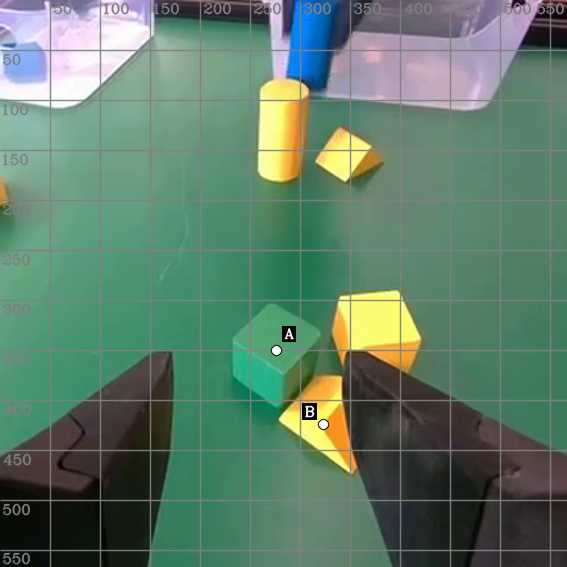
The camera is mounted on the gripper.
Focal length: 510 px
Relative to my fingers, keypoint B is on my right.
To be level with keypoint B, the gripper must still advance 3.4 in.
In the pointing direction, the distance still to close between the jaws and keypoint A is 4.1 in.
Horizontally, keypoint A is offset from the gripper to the right.
